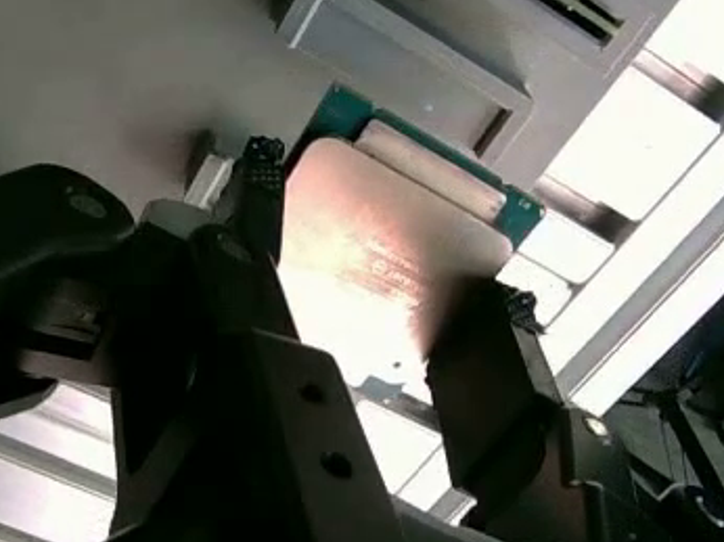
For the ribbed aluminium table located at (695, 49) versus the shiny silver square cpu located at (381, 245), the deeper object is the ribbed aluminium table.
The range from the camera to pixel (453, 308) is 15.3 centimetres.
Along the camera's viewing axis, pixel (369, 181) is 13.9 centimetres out.
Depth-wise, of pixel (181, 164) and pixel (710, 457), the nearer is pixel (181, 164).
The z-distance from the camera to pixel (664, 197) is 22.3 centimetres.
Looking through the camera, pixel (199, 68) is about 19.2 centimetres away.
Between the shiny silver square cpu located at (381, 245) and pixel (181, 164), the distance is 7.9 centimetres.
